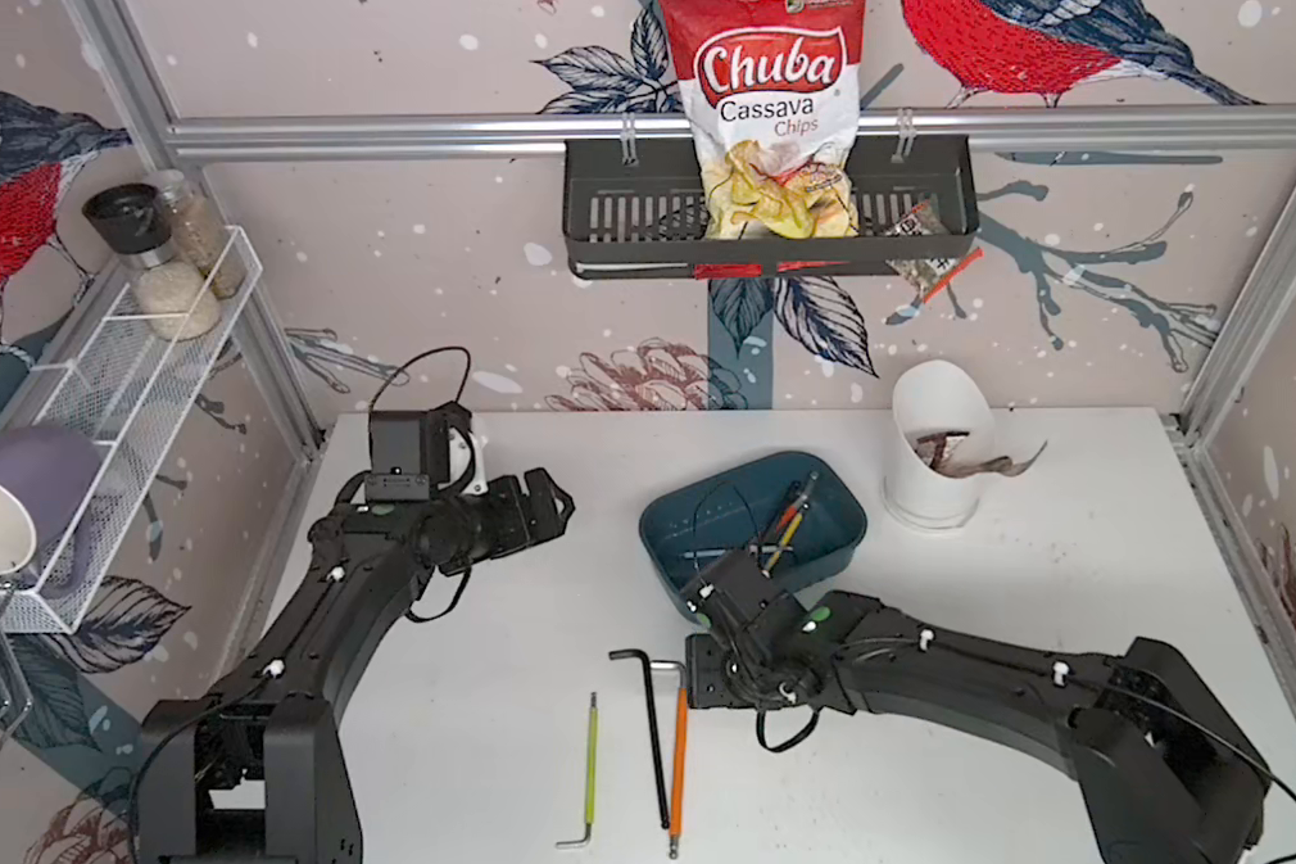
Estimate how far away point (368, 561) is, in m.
0.618
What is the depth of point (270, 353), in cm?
115.0
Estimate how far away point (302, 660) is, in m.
0.524
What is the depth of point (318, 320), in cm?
115.2
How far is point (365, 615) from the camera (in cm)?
58.9
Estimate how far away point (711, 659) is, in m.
0.826
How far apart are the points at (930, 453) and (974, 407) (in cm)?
7.1
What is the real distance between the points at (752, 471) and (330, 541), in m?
0.571
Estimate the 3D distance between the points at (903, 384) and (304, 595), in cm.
68.7
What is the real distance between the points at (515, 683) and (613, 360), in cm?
44.5
